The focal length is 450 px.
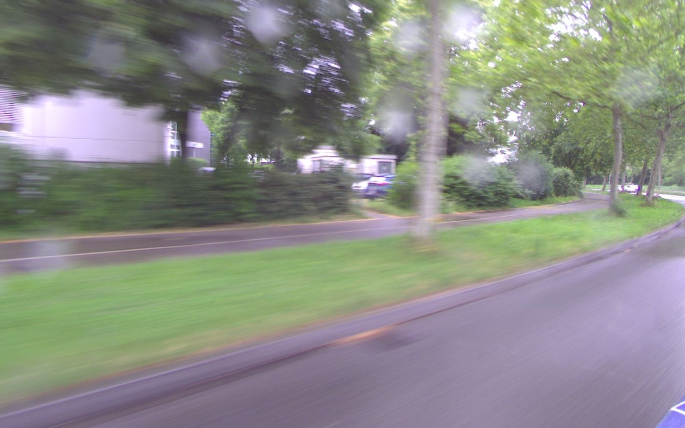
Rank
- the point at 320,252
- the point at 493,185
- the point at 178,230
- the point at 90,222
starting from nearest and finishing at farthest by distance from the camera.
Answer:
the point at 320,252 → the point at 90,222 → the point at 178,230 → the point at 493,185

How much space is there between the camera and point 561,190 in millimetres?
40218

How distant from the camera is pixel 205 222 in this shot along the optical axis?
12895 mm

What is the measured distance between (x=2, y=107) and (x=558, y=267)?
21.1m

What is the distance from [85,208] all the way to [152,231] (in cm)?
167

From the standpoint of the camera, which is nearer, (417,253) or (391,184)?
(417,253)

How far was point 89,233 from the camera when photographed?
10343 millimetres

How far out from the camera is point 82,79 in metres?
9.68

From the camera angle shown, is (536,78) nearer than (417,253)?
No

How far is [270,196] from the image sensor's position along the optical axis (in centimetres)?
1447

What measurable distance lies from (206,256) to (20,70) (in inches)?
331

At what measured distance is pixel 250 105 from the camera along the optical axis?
1395cm

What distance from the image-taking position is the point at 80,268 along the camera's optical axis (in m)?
6.39

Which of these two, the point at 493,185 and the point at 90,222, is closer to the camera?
the point at 90,222

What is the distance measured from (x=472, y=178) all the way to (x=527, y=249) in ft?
47.6

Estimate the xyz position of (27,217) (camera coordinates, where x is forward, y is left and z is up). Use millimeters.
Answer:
(10222, 7344, -95)

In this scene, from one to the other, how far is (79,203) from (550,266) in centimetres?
1047

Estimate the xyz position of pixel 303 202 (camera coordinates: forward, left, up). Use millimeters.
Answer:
(15596, 1356, 395)

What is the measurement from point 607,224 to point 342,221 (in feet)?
28.0

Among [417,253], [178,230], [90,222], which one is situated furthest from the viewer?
[178,230]

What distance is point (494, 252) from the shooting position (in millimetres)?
9114

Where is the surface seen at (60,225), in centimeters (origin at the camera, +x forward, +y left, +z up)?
(1074, 688, -27)

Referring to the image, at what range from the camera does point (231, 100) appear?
13946mm
